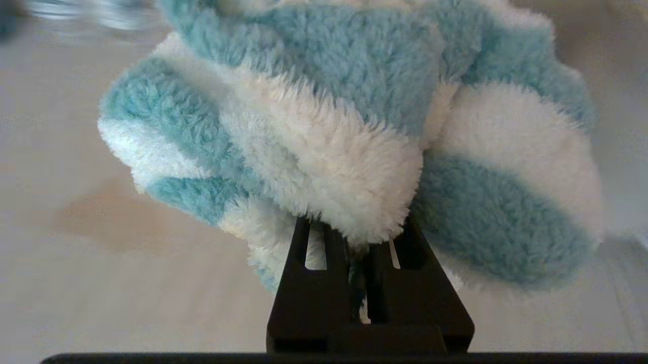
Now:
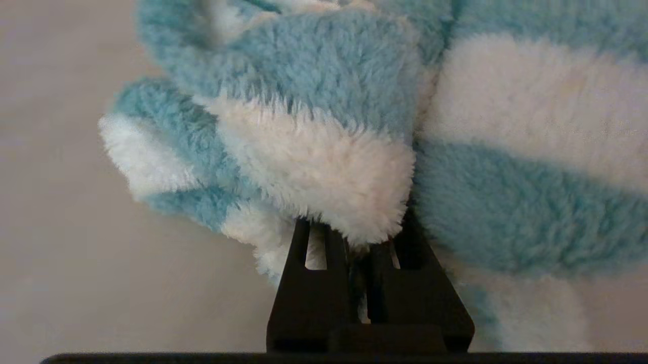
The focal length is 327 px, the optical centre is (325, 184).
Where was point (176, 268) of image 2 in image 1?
[70, 267]
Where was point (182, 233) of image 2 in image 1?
[70, 254]
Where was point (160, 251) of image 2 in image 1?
[62, 263]
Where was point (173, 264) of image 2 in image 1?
[68, 266]
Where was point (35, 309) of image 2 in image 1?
[17, 300]
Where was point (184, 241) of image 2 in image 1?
[71, 257]
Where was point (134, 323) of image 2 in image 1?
[57, 291]
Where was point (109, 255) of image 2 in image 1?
[41, 273]
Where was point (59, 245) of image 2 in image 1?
[20, 277]
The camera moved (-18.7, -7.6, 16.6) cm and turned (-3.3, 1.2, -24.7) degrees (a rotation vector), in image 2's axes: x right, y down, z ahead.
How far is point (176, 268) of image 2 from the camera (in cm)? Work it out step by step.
Match in image 1: (70, 267)
Lens distortion: small
With the camera's turn undone = (70, 267) rotated by (3.3, -1.2, 24.7) degrees = (52, 133)
Disparity in y = 133 - 268 = -135 px
Pixels from centre = 133 - 184 = -51 px
Depth = (focal length * move down - pixels from centre * move ahead) / disparity = (327 * (-7.6) - (-51) * 16.6) / (-135) = (-2485.2 - (-846.6)) / (-135) = -1638.6 / (-135) = 12.1 cm
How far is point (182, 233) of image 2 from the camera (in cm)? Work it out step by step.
Match in image 1: (70, 254)
Lens distortion: small
With the camera's turn undone = (70, 254) rotated by (3.3, -1.2, 24.7) degrees = (57, 120)
Disparity in x = 57 - 182 = -125 px
Pixels from centre = 57 - 325 = -268 px
Depth = (focal length * move right - pixels from centre * move ahead) / disparity = (327 * (-18.7) - (-268) * 16.6) / (-125) = (-6114.9 - (-4448.8)) / (-125) = -1666.1 / (-125) = 13.3 cm
